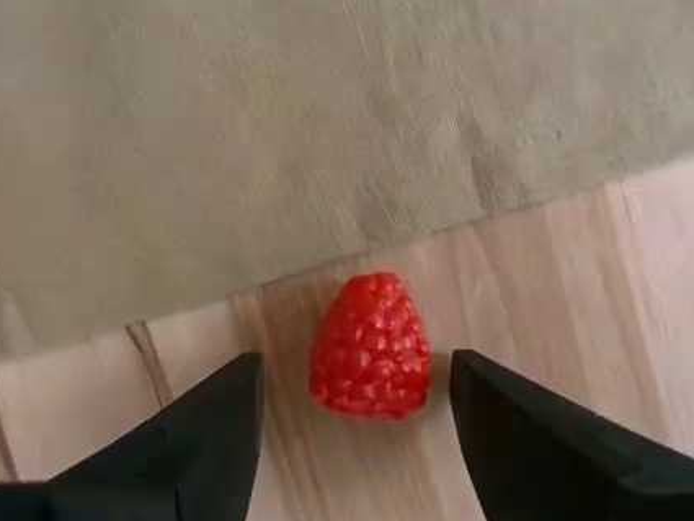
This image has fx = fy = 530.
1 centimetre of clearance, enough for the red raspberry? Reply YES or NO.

NO

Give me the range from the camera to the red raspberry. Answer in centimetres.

9.8

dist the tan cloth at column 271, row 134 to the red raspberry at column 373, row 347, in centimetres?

5.0

